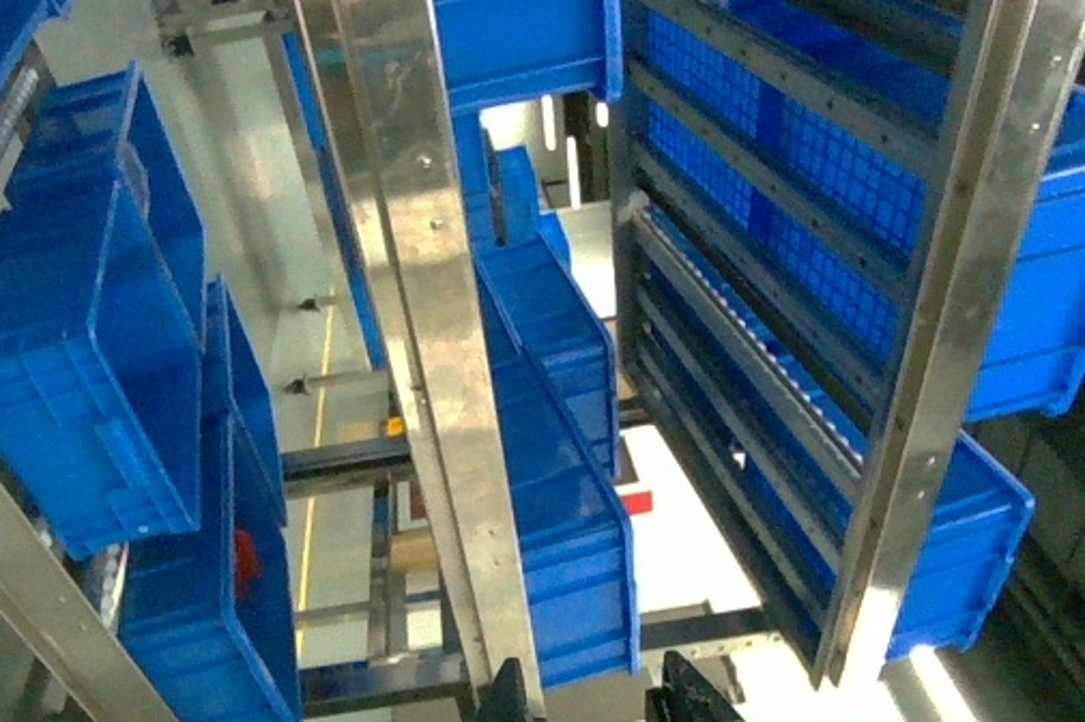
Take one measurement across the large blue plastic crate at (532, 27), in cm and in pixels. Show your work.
Actual span ≈ 14.7 cm
Edges: (439, 33), (616, 22)
Span in the image = √((616 − 439)² + (33 − 22)²) = 177 px
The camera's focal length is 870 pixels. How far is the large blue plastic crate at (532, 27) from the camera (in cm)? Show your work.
Distance = focal length × actual span / span in the image = 870 × 14.7 / 177 = 72.3 cm
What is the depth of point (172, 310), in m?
1.337
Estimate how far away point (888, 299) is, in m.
1.054
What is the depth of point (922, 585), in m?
1.283
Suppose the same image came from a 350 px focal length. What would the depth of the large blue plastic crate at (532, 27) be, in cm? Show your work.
Distance = focal length × actual span / span in the image = 350 × 14.7 / 177 = 29.1 cm
